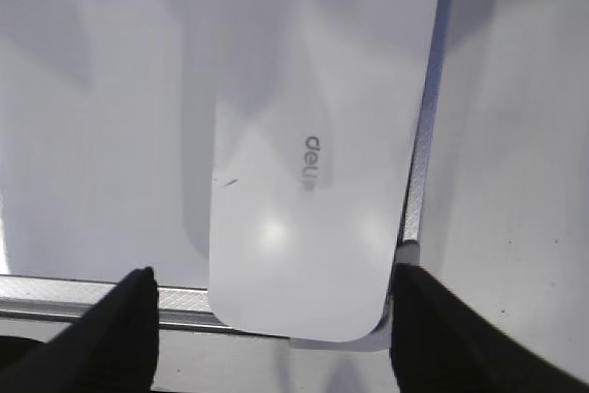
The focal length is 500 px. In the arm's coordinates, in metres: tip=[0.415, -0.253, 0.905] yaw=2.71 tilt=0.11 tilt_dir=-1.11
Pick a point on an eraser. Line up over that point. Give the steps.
Eraser: at (316, 161)
Spot straight below the gripper: (281, 222)
Offset right in the picture ≈ 0.011 m
Offset up in the picture ≈ 0.021 m
Picture right, in the arm's axes = (cos(yaw), sin(yaw)) = (cos(2.71), sin(2.71)) = (-0.908, 0.418)
Picture up, in the arm's axes = (-sin(yaw), cos(yaw)) = (-0.418, -0.908)
Move = offset right · picture right + offset up · picture up = 0.011 · (-0.908, 0.418) + 0.021 · (-0.418, -0.908) = (-0.019, -0.014) m
Goal = tip + move = (0.415, -0.253) + (-0.019, -0.014) = (0.396, -0.267) m
Length of the move = √((-0.019)² + (-0.014)²) = 0.024 m
Already lined up (within 0.02 m)? 0.024 ≥ 0.02, so no
